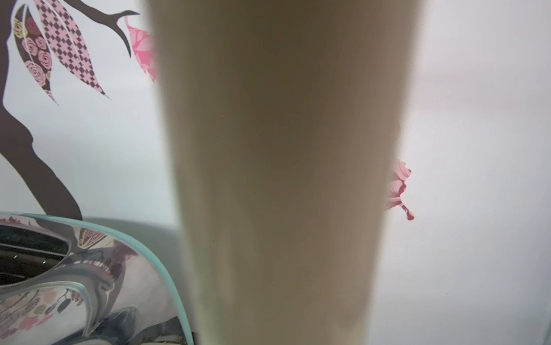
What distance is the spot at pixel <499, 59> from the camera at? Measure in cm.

20.8cm

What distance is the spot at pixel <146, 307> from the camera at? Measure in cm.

18.1cm

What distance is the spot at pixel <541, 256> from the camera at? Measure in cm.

25.3cm

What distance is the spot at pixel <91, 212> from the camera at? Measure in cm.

31.6cm

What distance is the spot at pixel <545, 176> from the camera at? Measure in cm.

23.1cm

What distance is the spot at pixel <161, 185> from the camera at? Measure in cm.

28.7cm

